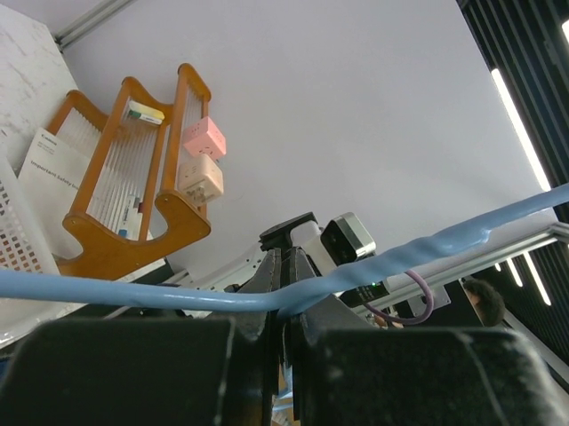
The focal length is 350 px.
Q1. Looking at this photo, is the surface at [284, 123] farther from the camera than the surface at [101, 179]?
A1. yep

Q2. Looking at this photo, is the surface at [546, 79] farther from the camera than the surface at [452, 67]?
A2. yep

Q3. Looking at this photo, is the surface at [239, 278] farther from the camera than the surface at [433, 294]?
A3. nope

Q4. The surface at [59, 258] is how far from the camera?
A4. 57.9 centimetres

